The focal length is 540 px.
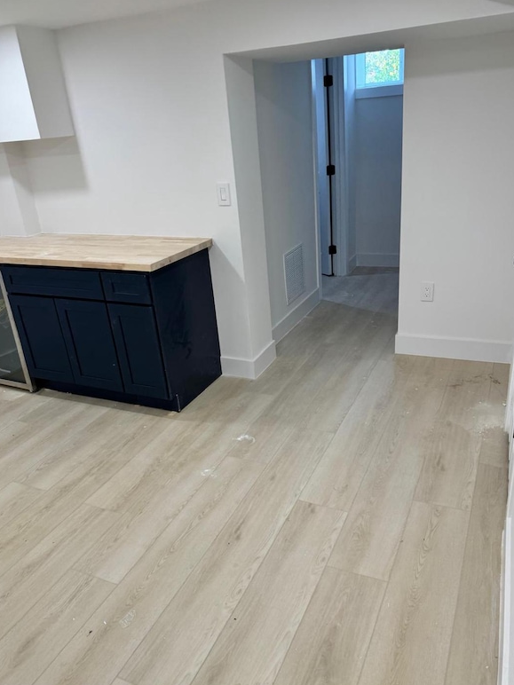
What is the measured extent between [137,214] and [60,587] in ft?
7.03

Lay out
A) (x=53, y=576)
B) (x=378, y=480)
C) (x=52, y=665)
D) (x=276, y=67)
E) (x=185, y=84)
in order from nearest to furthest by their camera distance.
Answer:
(x=52, y=665), (x=53, y=576), (x=378, y=480), (x=185, y=84), (x=276, y=67)

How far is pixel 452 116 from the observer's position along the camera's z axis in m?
2.92

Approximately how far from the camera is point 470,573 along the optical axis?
181 centimetres

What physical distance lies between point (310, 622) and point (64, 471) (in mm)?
1422

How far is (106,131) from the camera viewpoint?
315 cm

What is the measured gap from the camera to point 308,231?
4.24 m

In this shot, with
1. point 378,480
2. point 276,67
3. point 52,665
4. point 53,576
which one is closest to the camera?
point 52,665

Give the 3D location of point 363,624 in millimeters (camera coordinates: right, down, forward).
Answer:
(335, 887, 1671)

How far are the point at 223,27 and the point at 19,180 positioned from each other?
1652mm

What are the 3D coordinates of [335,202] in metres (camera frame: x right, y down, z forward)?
(0.74, -1.32, 5.09)

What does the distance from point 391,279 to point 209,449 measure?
3.03 m

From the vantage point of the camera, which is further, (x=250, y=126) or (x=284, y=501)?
(x=250, y=126)

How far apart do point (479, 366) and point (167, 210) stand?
2.08 m

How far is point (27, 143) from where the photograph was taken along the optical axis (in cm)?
344

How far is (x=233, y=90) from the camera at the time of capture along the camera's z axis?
112 inches

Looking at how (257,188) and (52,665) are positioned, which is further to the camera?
(257,188)

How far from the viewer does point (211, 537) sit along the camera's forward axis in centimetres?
208

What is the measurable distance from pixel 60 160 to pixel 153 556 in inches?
98.9

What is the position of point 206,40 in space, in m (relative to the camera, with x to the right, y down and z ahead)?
(-0.26, -1.53, 2.73)

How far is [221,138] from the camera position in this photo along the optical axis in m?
2.89

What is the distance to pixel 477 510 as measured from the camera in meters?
2.08

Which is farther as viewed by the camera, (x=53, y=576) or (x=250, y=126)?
(x=250, y=126)
